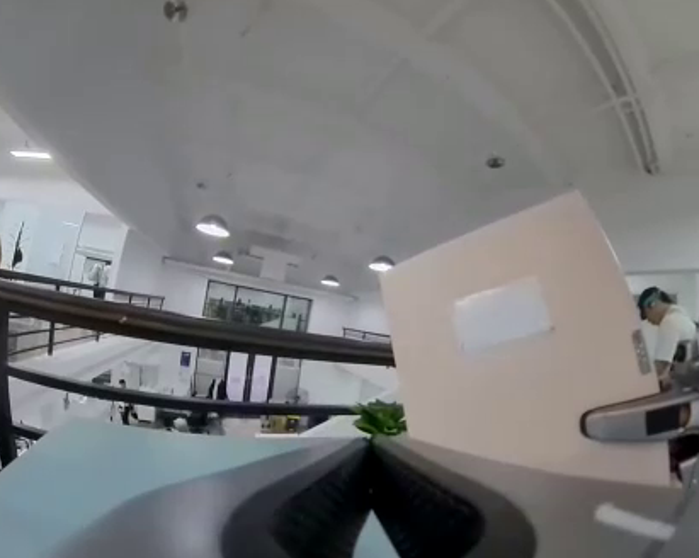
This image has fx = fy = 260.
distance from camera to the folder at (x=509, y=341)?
Close to 0.212 m.
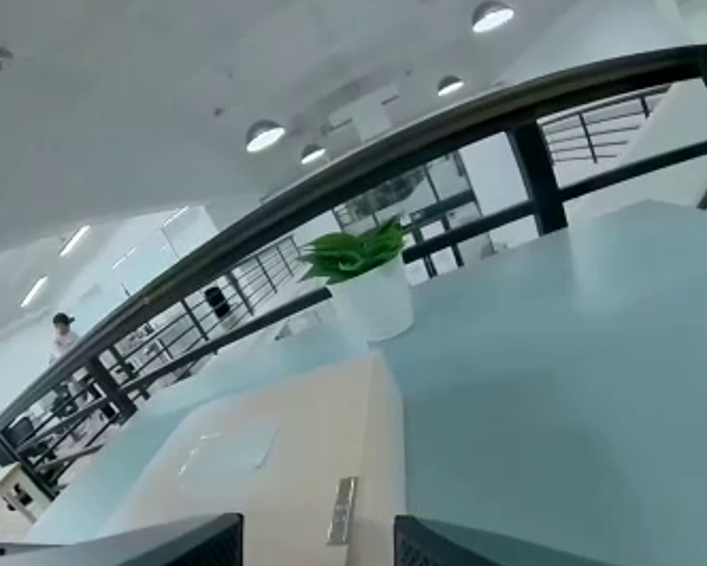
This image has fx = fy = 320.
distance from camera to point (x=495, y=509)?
Close to 0.145 m.
